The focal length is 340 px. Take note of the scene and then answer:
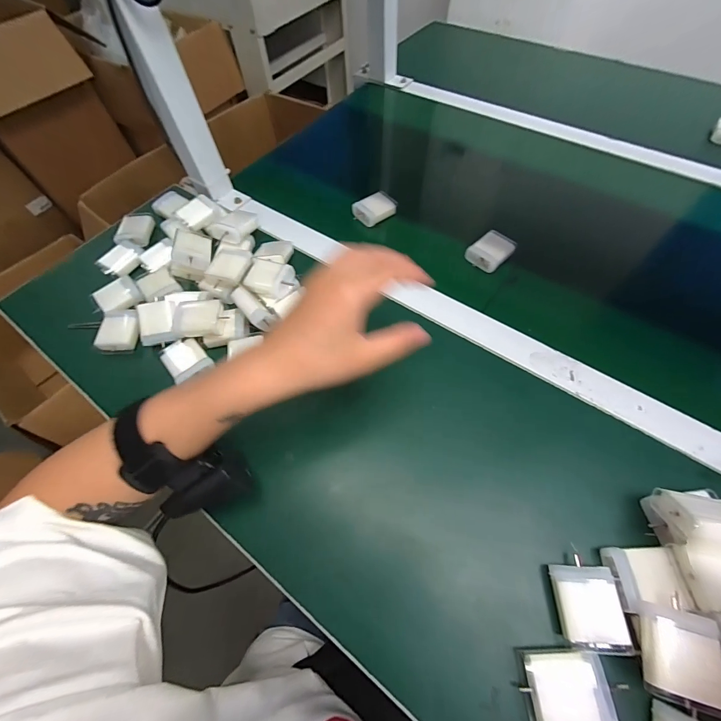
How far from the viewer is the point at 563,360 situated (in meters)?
0.366

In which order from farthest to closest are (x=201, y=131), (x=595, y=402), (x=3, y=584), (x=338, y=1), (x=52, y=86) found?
(x=338, y=1) > (x=52, y=86) > (x=201, y=131) > (x=595, y=402) > (x=3, y=584)

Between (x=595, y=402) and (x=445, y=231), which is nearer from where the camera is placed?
(x=595, y=402)

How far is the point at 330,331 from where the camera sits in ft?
0.764

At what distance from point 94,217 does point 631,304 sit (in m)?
1.635

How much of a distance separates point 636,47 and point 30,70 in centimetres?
213.1

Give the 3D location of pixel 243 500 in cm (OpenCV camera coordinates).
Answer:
(-11.3, 13.5, 33.1)

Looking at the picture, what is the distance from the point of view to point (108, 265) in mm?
457

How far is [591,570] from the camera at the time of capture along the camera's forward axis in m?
0.263

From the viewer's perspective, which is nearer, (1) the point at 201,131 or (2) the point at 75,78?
(1) the point at 201,131

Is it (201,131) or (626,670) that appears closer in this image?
(626,670)

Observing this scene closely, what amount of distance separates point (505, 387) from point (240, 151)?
44.19 inches

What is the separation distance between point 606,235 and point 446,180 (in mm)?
811

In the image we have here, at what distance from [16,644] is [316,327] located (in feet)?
0.692

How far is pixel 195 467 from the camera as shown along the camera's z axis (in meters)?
0.264

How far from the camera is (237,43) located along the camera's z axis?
136.4cm

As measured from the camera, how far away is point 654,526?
27.8cm

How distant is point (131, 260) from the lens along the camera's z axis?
0.456 meters

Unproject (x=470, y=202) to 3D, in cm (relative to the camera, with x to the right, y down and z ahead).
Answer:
(53.6, -76.6, 166.4)

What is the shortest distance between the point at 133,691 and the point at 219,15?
6.321ft

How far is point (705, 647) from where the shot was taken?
22.3 cm

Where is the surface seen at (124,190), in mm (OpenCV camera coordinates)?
(-606, -436, 879)

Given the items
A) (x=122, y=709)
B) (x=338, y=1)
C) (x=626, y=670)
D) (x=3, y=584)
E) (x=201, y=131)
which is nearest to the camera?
(x=122, y=709)
